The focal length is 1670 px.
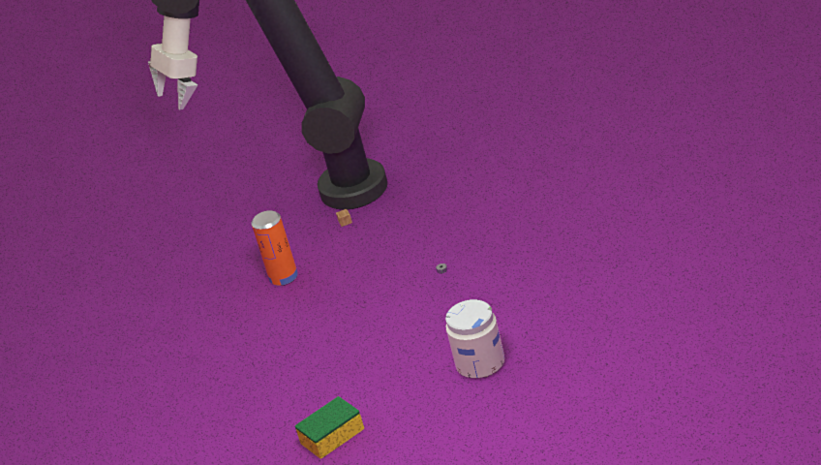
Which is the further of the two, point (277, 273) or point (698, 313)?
point (277, 273)

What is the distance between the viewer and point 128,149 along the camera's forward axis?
3530 mm

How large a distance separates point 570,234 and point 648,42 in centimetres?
66.6

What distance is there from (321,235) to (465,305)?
519 millimetres

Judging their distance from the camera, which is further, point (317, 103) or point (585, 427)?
point (317, 103)

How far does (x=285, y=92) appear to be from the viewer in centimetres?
359.0

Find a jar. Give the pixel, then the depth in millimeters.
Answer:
[474, 339], 2629 millimeters

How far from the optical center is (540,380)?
8.679 ft

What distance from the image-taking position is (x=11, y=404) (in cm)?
288.4

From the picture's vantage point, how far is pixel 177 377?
2.849 meters

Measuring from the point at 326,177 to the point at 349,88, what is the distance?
19.4 centimetres

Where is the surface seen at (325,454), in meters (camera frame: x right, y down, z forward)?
(-0.132, 0.345, 2.602)

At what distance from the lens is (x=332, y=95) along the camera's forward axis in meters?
3.061

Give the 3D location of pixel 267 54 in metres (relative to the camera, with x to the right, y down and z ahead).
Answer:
(-0.320, -0.398, 3.751)

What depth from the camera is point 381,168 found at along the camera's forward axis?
3193mm

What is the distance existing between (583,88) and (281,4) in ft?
2.296

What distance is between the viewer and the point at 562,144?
10.475ft
